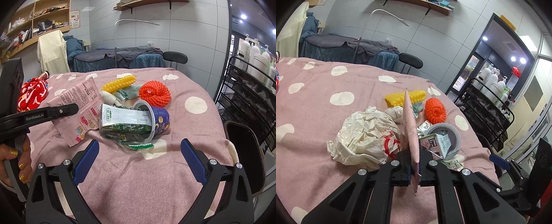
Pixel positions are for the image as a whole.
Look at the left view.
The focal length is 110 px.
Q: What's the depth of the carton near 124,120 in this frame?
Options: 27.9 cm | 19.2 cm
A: 19.2 cm
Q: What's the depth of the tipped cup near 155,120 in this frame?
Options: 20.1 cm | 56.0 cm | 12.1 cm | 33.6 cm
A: 20.1 cm
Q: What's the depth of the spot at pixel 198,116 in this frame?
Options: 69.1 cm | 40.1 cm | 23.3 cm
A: 23.3 cm
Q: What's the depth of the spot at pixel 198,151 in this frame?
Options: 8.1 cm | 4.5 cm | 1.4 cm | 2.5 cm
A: 8.1 cm
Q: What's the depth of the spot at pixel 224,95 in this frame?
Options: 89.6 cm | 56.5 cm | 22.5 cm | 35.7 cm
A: 56.5 cm
